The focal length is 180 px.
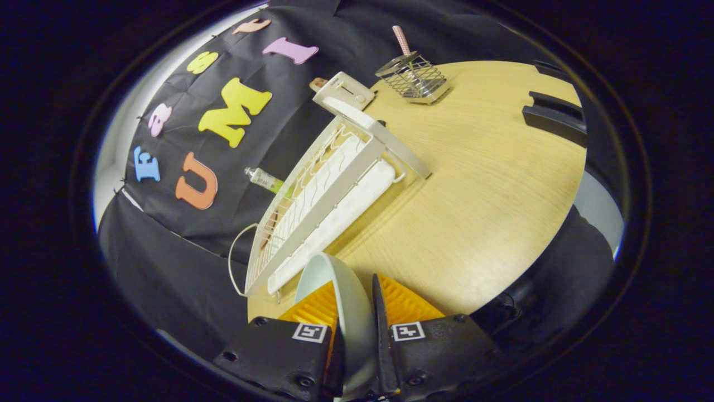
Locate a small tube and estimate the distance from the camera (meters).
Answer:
[265,180], 0.588 meters

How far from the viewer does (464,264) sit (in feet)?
0.357

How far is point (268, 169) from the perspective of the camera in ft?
2.691

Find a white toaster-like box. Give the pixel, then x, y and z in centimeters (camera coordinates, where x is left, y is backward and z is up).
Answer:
(343, 92), at (5.6, -43.4, 38.5)

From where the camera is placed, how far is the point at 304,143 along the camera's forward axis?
2.622 feet

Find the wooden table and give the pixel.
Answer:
(479, 184)

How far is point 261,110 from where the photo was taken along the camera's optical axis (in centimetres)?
65.9

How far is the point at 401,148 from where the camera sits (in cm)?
14.3

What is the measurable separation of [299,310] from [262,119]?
932 millimetres

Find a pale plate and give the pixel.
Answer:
(340,301)

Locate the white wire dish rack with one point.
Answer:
(329, 190)

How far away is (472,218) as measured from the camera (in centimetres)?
12.3

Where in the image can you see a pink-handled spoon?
[401, 40]

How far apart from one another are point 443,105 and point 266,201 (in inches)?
37.75

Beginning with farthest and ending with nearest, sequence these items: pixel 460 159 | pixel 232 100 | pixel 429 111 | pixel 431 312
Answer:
1. pixel 232 100
2. pixel 429 111
3. pixel 460 159
4. pixel 431 312

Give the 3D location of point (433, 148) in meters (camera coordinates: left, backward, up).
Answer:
(-0.085, -0.194, 0.077)

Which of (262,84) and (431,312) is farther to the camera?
(262,84)

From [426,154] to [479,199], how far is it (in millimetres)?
98

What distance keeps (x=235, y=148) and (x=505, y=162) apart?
3.352 feet

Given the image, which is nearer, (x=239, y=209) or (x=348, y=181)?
(x=348, y=181)

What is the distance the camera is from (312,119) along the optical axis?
2.449 feet

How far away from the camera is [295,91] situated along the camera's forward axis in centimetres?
64.9

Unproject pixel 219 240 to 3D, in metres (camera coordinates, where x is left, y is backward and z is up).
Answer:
(0.925, -0.863, -0.269)
